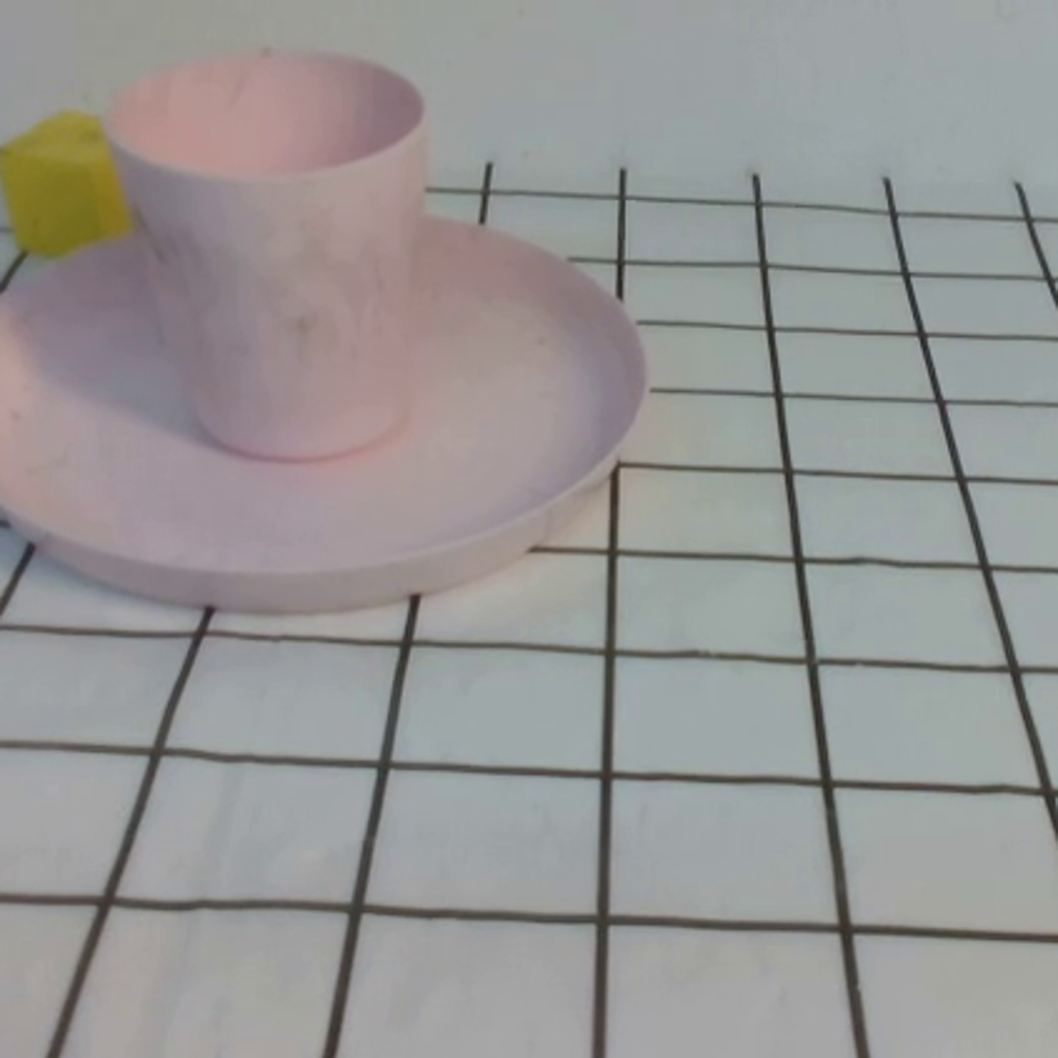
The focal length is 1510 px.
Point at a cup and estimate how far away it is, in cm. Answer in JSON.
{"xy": [288, 251], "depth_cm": 37.4}
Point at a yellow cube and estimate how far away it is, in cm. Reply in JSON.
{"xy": [56, 183], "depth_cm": 49.6}
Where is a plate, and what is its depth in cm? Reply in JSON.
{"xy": [523, 413], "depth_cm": 45.5}
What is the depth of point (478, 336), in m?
0.486
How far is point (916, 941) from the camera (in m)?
0.335
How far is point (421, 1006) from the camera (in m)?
0.316
